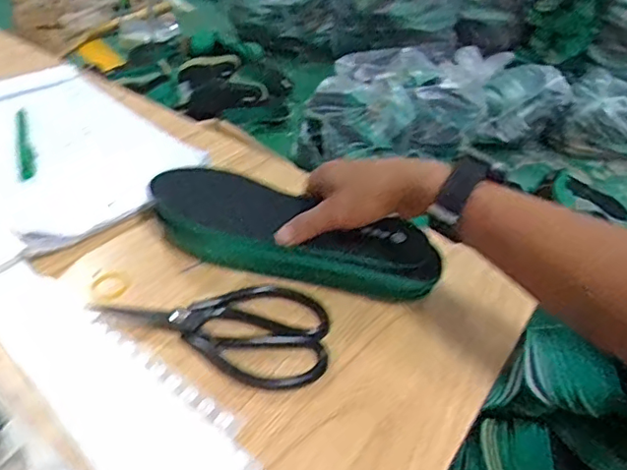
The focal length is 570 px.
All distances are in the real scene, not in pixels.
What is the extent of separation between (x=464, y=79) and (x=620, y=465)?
78.99 inches

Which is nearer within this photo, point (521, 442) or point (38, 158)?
point (38, 158)

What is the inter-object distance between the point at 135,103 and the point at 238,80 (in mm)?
2038

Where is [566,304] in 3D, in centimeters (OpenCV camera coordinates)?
(17.1, 4.7, 39.2)

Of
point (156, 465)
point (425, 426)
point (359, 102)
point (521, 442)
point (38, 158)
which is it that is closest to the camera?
point (156, 465)

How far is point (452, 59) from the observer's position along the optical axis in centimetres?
252.5

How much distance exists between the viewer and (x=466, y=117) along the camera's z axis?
2.35m

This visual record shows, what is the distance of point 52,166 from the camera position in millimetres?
586

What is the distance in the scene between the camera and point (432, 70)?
2.59 m

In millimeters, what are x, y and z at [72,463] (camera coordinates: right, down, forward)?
(-153, 145, 356)

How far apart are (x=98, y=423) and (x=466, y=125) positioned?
220.3 centimetres

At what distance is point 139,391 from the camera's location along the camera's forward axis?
1.323 ft

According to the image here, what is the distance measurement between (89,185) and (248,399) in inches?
11.73

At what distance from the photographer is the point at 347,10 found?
276.6cm

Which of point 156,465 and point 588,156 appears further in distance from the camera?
point 588,156

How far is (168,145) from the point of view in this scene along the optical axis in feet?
2.04

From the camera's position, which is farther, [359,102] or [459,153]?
[459,153]

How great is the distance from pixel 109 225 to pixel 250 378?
0.21 m

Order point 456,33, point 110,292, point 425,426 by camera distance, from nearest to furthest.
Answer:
1. point 425,426
2. point 110,292
3. point 456,33

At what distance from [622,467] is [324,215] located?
2.067ft

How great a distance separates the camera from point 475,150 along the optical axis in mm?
2378

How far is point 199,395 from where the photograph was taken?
0.41 meters

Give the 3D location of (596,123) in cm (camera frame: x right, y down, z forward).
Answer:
(106.8, -42.1, 218.9)
